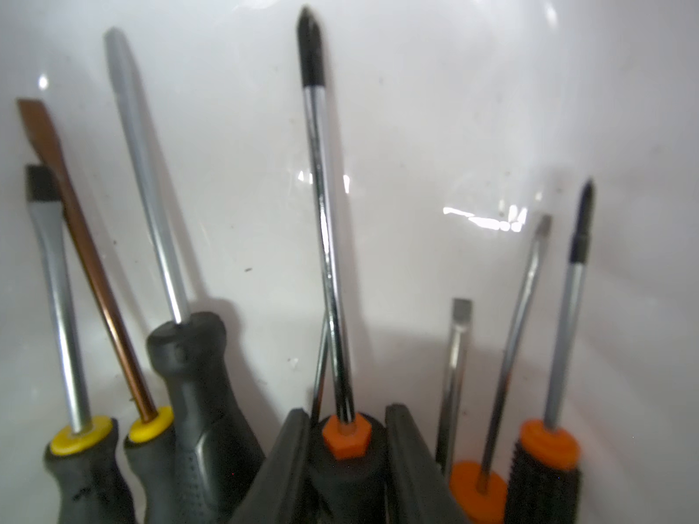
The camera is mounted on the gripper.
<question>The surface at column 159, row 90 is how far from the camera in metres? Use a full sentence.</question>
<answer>The camera is 0.078 m from the surface at column 159, row 90.</answer>
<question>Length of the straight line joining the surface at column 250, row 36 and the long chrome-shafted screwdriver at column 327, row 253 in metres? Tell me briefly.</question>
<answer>About 0.055 m.</answer>
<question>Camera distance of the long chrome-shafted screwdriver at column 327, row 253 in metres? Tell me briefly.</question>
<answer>0.083 m or so.</answer>
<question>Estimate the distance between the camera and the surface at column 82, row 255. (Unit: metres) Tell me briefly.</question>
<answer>0.084 m from the camera.</answer>
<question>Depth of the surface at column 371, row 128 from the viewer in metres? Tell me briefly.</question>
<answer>The surface at column 371, row 128 sits about 0.077 m away.</answer>
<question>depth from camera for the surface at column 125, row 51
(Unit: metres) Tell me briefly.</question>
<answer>It's roughly 0.075 m from the lens.</answer>
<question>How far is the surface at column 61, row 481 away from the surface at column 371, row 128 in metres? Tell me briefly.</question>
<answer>Estimated: 0.125 m.</answer>
